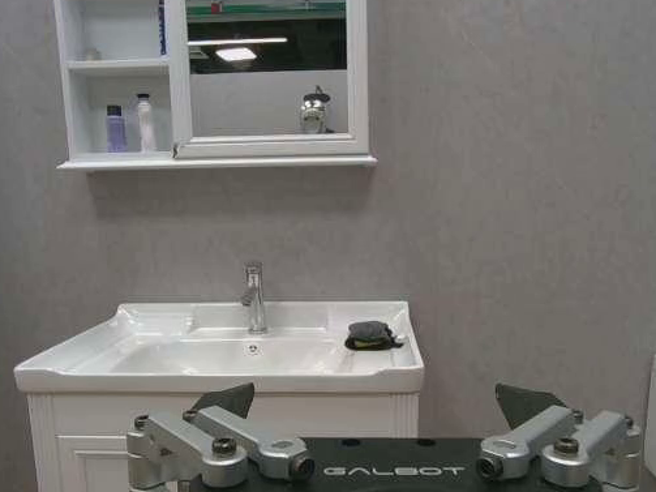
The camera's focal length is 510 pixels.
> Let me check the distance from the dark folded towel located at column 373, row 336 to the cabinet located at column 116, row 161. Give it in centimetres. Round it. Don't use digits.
seventy-six centimetres
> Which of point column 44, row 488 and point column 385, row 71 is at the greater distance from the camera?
point column 385, row 71
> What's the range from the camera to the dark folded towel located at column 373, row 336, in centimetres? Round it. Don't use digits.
one hundred eighteen centimetres
